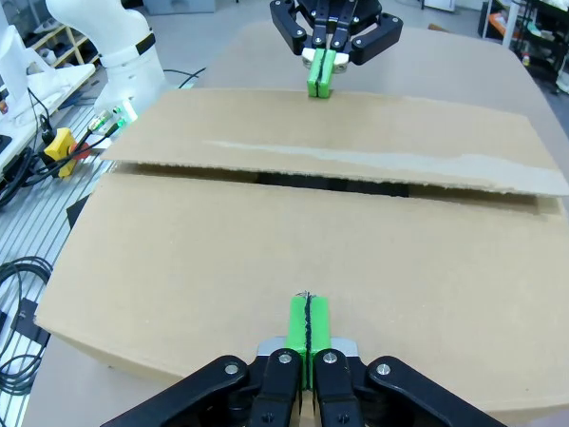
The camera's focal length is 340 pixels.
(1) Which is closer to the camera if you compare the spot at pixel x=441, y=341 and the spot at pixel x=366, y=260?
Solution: Looks like the spot at pixel x=441, y=341.
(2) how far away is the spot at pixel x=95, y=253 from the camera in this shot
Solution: I'd estimate 0.191m.
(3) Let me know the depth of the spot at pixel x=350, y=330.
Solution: The spot at pixel x=350, y=330 sits about 0.150m away.
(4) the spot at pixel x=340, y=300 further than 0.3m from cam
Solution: Nope
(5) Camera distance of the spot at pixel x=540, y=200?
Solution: Estimated at 0.196m.
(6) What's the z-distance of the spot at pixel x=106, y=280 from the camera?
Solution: Roughly 0.179m.
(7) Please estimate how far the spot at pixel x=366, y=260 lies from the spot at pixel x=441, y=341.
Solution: Just about 0.057m.
